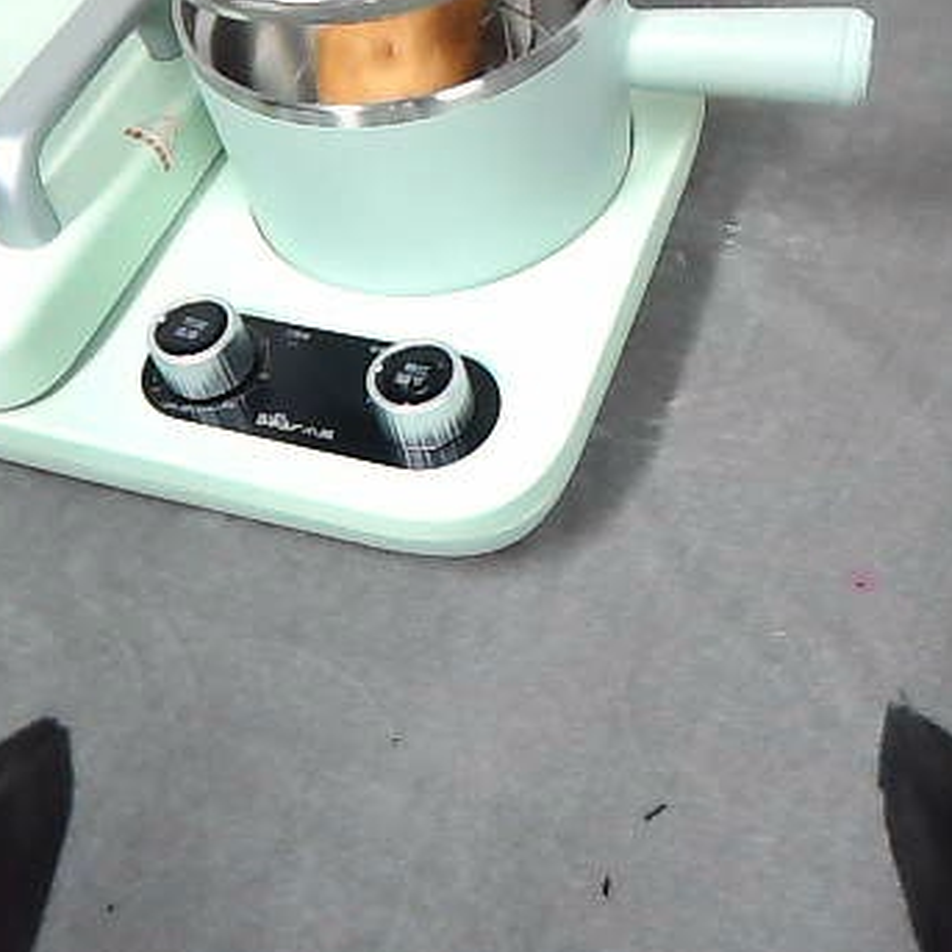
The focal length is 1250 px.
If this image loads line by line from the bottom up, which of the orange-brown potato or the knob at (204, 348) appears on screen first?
The knob.

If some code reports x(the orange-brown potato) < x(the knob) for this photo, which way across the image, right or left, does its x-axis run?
Left.

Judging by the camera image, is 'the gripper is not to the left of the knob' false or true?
True.

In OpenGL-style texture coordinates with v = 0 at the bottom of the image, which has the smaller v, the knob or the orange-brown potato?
The knob.

